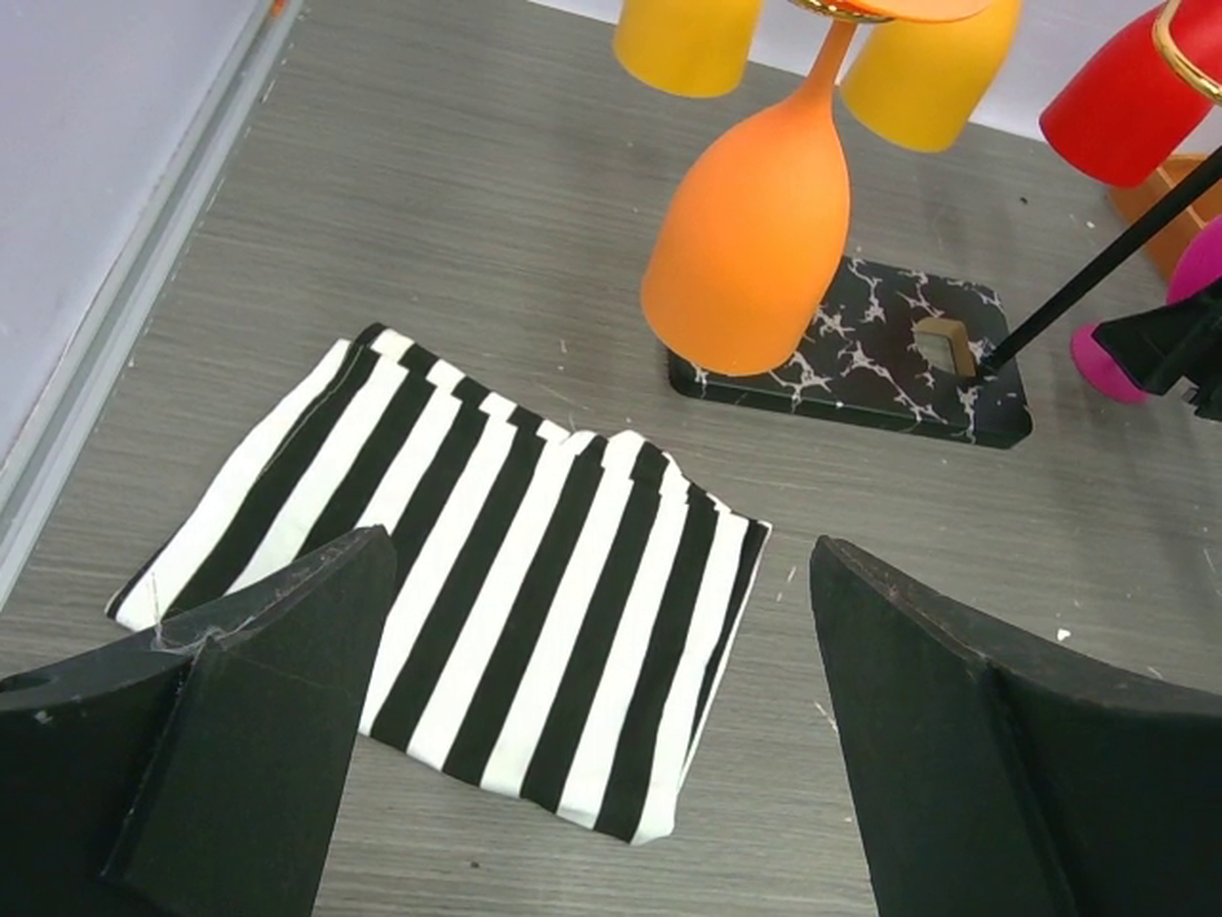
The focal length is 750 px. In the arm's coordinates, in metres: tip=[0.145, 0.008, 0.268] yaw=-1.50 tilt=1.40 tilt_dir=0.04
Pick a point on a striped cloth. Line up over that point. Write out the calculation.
Striped cloth: at (575, 581)
Going straight down, the gripper lands at: (504, 744)
Error right in the image ~ 0.032 m
Error up in the image ~ 0.087 m
Image right, in the arm's axes = (cos(yaw), sin(yaw)) = (cos(-1.50), sin(-1.50)) = (0.071, -0.997)
Image up, in the arm's axes = (-sin(yaw), cos(yaw)) = (0.997, 0.071)
Move = error right * image right + error up * image up = 0.032 * (0.071, -0.997) + 0.087 * (0.997, 0.071) = (0.089, -0.026) m
Goal = tip + move = (0.145, 0.008) + (0.089, -0.026) = (0.234, -0.018) m
Length of the move = sqrt(0.089**2 + (-0.026)**2) = 0.093 m
Lined up before moving (within 0.02 m)? 0.093 >= 0.02, so no
